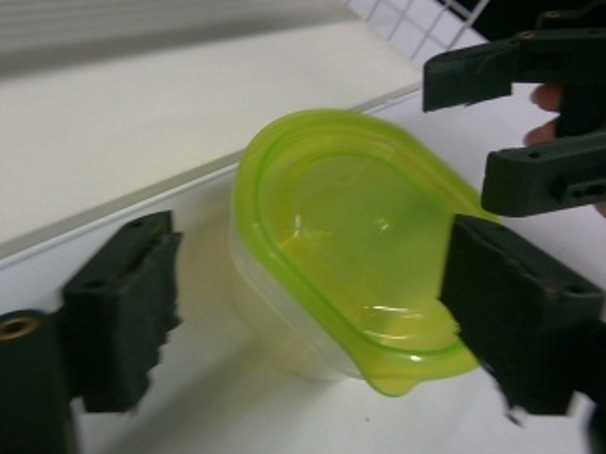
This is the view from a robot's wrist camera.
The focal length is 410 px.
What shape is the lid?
A rounded rectangle with a small tab.
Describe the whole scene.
A translucent plastic container with a yellow-green lid sits on a white surface, next to a raised white ledge. Black gripper parts reach in from the left and right edges, and another black two-pronged part with some fingertips behind it is at the upper right. A white wire grid is visible in the background near the top.
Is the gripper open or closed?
It is open.
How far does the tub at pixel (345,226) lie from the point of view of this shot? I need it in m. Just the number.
0.15
